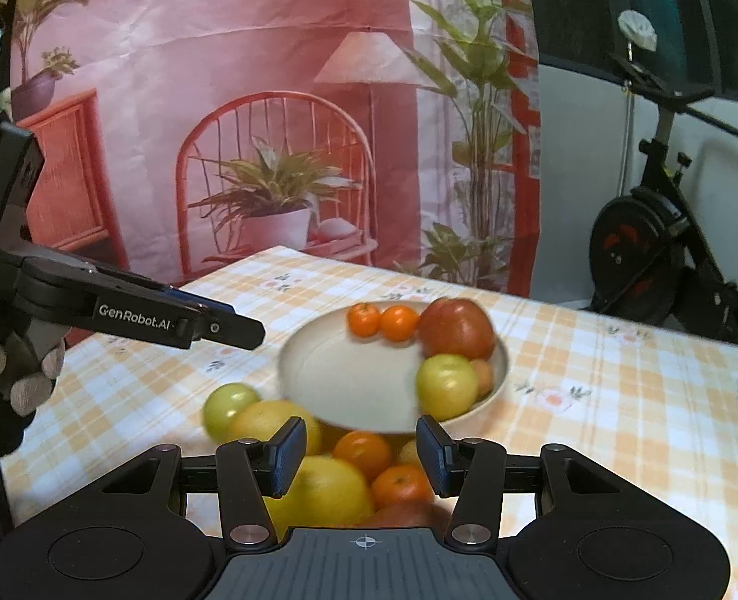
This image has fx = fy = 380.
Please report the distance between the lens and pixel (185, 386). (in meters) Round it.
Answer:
About 0.33 meters
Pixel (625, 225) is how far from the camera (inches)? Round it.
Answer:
About 43 inches
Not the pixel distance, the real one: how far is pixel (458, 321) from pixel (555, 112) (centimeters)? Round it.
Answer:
About 133 centimeters
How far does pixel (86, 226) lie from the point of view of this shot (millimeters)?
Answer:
About 574 millimeters
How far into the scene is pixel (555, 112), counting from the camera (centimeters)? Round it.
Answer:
About 119 centimeters
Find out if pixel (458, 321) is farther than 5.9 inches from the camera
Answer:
Yes
